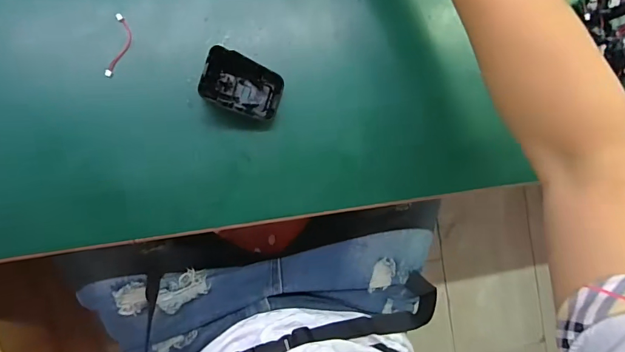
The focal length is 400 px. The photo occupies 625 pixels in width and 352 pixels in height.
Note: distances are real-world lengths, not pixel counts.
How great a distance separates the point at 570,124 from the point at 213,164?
277mm

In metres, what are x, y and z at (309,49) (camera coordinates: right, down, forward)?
(-0.002, -0.115, 0.361)

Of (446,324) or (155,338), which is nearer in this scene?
(155,338)

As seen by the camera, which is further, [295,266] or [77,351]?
[77,351]

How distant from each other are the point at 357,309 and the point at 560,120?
12.23 inches

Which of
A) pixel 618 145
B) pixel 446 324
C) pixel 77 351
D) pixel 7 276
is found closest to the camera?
pixel 618 145

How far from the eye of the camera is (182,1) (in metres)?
0.339

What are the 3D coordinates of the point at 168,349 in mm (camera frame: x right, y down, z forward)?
(-163, 197, 450)

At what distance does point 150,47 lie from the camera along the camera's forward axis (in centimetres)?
33.8

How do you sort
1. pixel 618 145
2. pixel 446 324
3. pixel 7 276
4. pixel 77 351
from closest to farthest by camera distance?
pixel 618 145 < pixel 7 276 < pixel 77 351 < pixel 446 324

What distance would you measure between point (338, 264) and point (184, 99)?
0.258 meters

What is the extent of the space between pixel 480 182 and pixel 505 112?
0.118 m

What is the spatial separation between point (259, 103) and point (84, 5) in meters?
0.160

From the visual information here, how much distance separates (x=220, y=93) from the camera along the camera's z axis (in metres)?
0.336

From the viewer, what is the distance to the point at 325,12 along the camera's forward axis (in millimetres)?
362

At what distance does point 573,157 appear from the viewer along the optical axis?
0.274 m

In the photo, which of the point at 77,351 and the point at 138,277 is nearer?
the point at 138,277

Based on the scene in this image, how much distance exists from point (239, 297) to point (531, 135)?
33.8cm

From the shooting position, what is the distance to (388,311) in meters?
0.492

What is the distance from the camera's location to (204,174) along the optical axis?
34.9 centimetres

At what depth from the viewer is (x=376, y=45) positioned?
0.374 meters

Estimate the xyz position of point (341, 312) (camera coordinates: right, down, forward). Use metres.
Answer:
(0.035, 0.163, 0.471)

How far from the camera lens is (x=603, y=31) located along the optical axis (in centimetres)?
38.8
